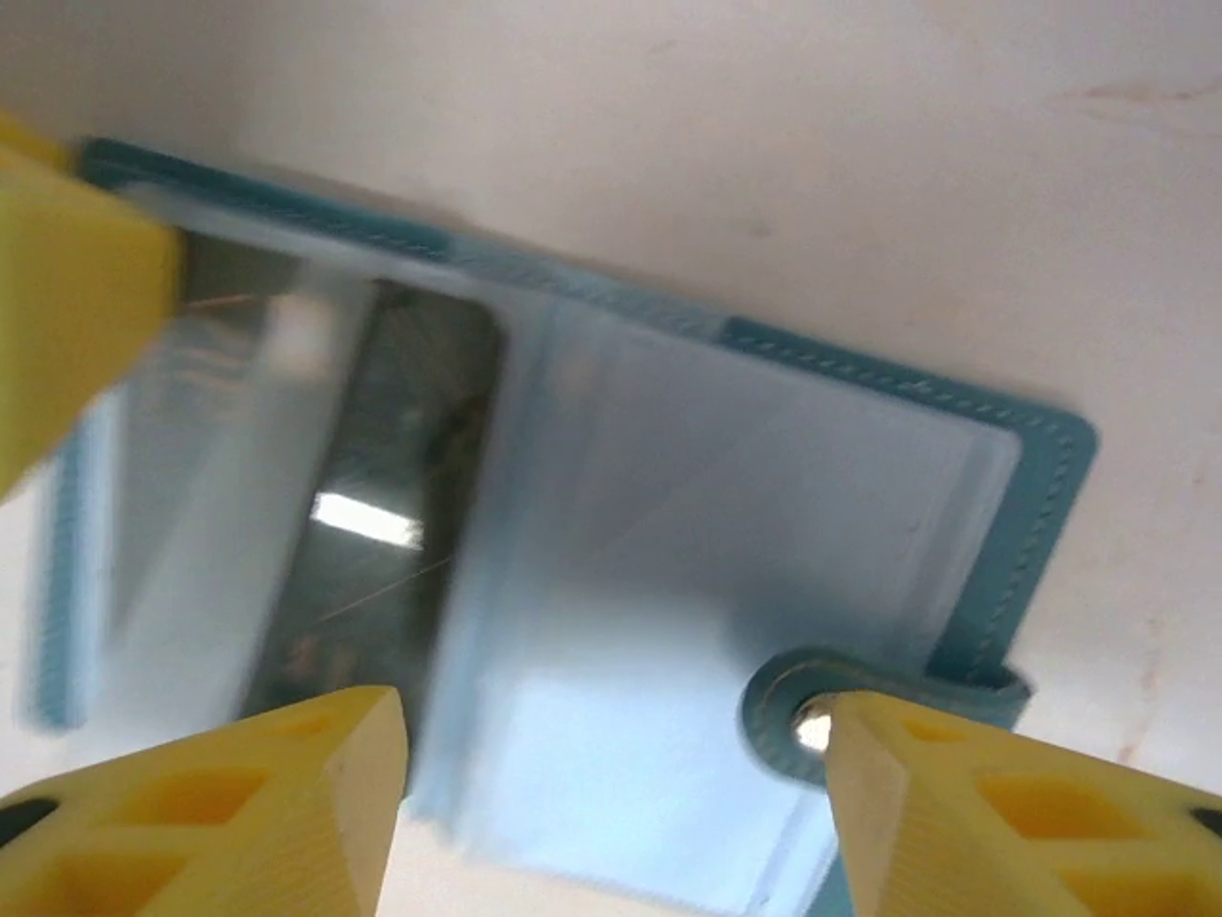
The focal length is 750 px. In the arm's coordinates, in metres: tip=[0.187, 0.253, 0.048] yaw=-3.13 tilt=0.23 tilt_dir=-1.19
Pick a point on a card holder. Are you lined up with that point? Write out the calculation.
Card holder: pixel (631, 516)
Where the gripper would land: (633, 616)
Gap right in the image: about -0.001 m
Gap up in the image: about 0.018 m
Image right, in the arm's axes = (cos(yaw), sin(yaw)) = (cos(-3.13), sin(-3.13)) = (-1.000, -0.012)
Image up, in the arm's axes = (-sin(yaw), cos(yaw)) = (0.012, -1.000)
Move = gap right * image right + gap up * image up = -0.001 * (-1.000, -0.012) + 0.018 * (0.012, -1.000) = (0.001, -0.018) m
Goal = tip + move = (0.187, 0.253) + (0.001, -0.018) = (0.188, 0.235) m
Length of the move = sqrt(0.001^2 + (-0.018)^2) = 0.018 m
Lined up (within 0.02 m)? 0.018 < 0.02, so yes
